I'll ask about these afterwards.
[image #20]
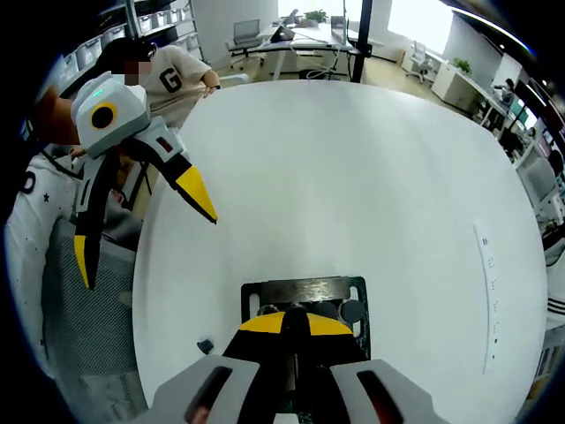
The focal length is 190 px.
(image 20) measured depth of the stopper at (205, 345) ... 0.162 metres.
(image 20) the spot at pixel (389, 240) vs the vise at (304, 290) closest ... The vise at (304, 290).
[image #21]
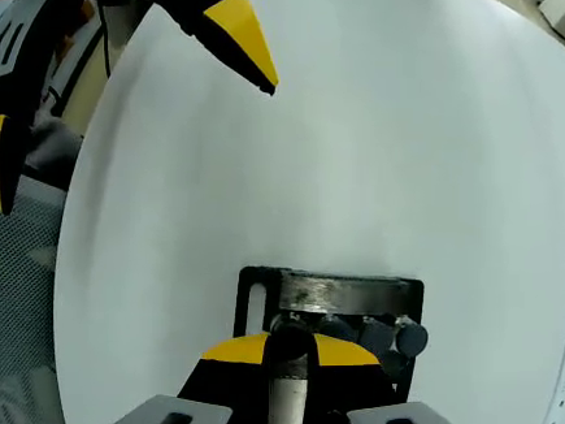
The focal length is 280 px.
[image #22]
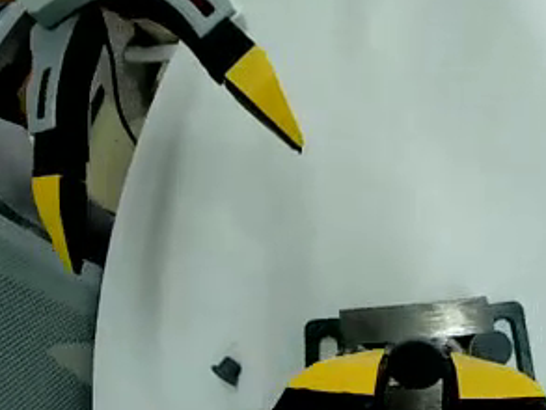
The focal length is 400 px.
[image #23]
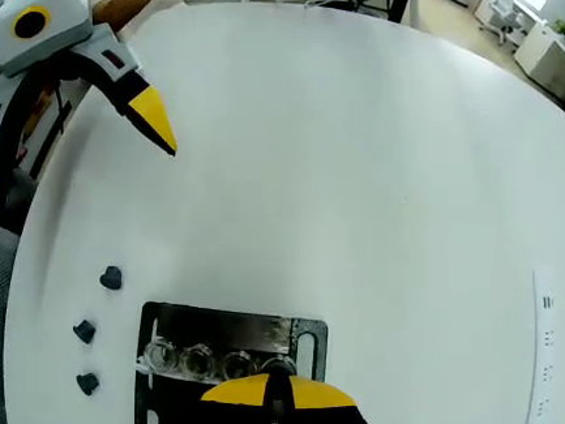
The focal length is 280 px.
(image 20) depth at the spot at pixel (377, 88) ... 0.408 metres.
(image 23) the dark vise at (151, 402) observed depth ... 0.151 metres.
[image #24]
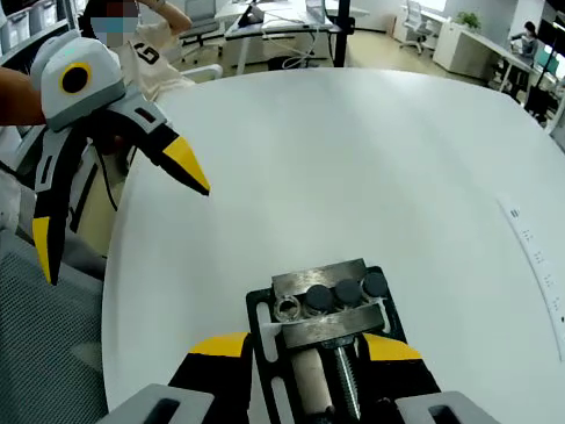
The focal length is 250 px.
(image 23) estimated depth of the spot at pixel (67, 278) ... 0.188 metres.
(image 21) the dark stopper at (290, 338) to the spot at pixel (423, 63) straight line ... 0.294 metres.
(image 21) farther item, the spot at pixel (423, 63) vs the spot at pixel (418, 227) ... The spot at pixel (423, 63).
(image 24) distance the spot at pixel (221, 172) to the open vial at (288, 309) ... 0.219 metres.
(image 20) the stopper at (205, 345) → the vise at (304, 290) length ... 0.134 metres.
